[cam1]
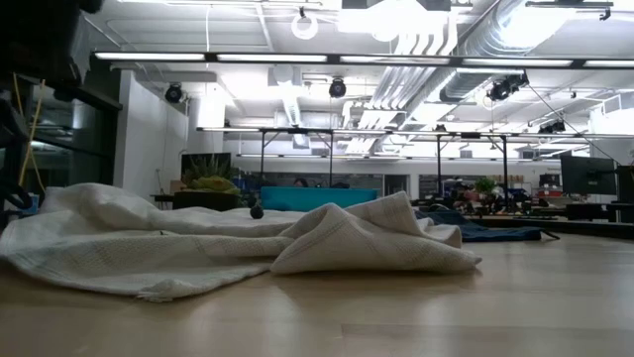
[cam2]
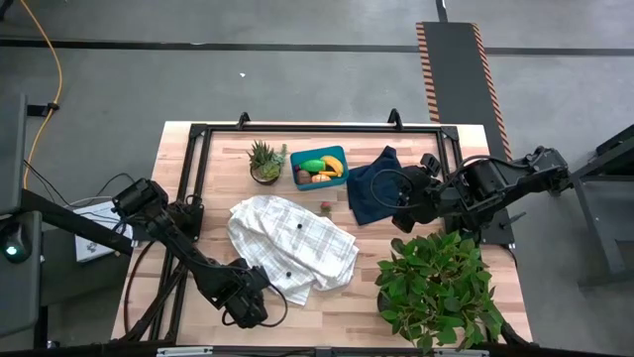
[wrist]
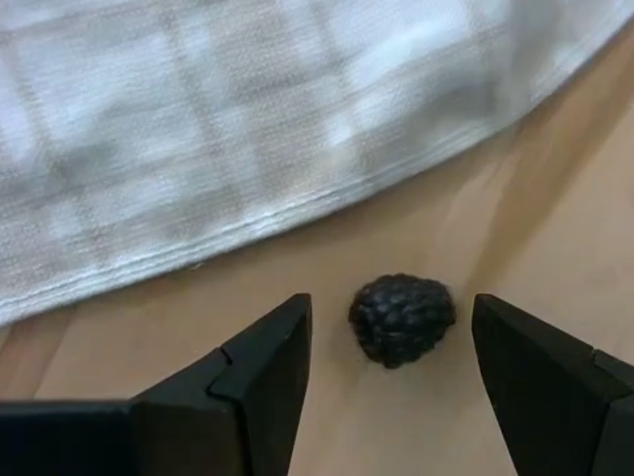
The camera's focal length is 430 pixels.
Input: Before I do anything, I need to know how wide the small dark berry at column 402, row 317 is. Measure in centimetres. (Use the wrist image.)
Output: Approximately 2.8 cm.
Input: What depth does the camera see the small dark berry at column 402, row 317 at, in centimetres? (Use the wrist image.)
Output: Approximately 11.0 cm.
